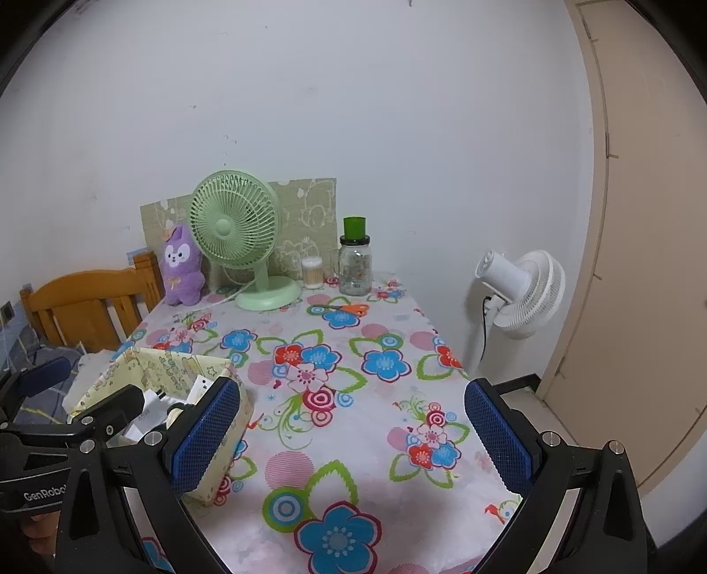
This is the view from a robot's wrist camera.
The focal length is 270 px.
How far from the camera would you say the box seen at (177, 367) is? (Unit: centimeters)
Its depth is about 30.9 cm.

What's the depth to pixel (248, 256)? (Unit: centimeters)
I'd say 53.4 cm.

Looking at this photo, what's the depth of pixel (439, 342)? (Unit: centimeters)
49.1 cm or so.

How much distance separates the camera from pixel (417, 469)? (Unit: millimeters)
It's about 263 mm away.

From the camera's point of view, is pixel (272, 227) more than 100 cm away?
nope

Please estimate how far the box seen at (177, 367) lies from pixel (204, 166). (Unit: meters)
The distance is about 0.566 m.

